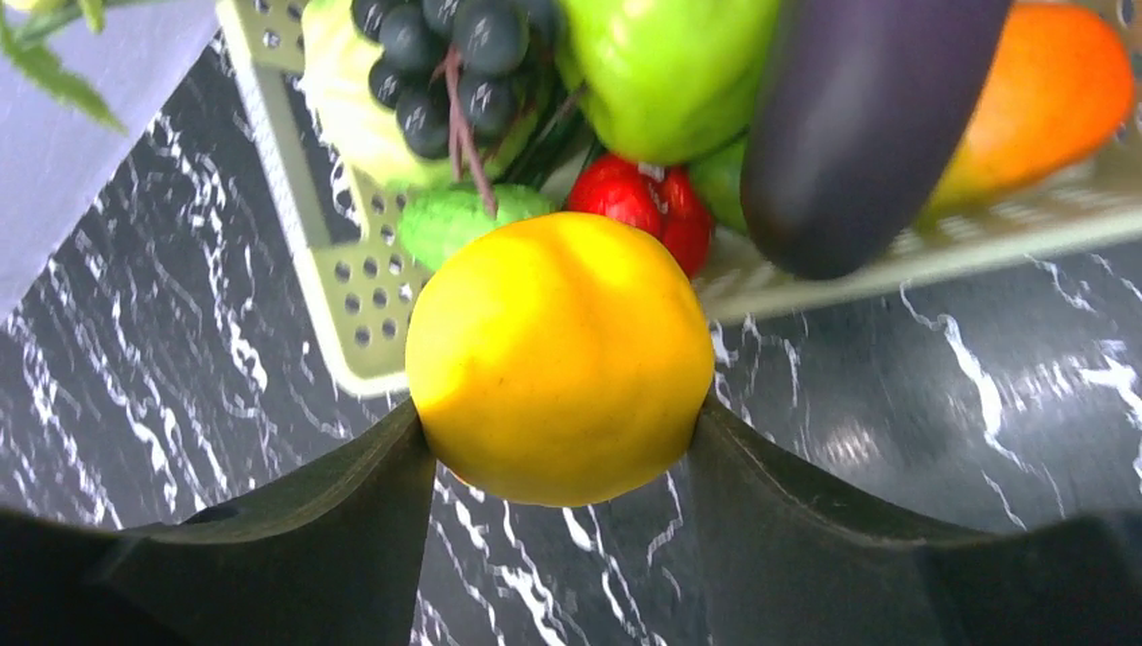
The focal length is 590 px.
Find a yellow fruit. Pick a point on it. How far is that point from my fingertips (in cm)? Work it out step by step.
Where the fingertips would meet: at (564, 404), depth ≈ 14.9 cm
Yellow fruit: at (560, 349), depth ≈ 11.7 cm
Ahead = object depth - fingertip depth = 11.7 - 14.9 = -3.2 cm
Right of the fingertips ≈ 0.0 cm
Down from the fingertips ≈ -1.5 cm
Distance = sqrt(ahead^2 + right^2 + down^2) = sqrt((-3.2)^2 + 0.0^2 + (-1.5)^2) = 3.5 cm
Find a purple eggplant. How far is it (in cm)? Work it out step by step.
Position in the image: (878, 63)
Opposite edges: (760, 92), (951, 153)
Size in pixels = sqrt((951 - 760)^2 + (153 - 92)^2) = 201 px
Actual size ≈ 4.4 cm
Distance from the camera = focal length * actual size / size in pixels = 590 * 4.4 / 201 = 12.9 cm
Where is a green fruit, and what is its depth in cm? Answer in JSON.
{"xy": [668, 57], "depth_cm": 15.1}
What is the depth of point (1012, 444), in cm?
21.7
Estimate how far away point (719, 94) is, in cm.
16.0
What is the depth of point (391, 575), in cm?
10.3
